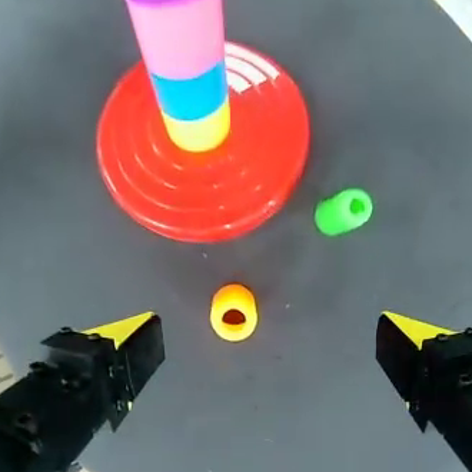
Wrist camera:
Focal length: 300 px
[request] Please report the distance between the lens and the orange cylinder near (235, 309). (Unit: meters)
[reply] 0.176 meters
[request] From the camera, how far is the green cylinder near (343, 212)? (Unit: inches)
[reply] 7.3 inches
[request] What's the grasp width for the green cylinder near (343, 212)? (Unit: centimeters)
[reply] 2.5 centimeters
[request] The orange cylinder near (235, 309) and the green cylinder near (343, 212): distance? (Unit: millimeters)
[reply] 90 millimeters
